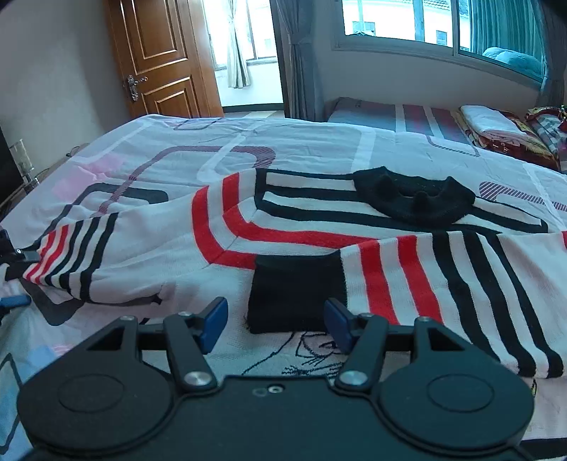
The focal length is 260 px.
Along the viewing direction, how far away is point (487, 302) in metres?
0.167
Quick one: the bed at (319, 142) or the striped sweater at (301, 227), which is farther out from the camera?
bed
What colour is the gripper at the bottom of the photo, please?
It is black.
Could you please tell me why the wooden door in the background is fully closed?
It's actually standing open.
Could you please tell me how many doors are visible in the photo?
There is one door visible.
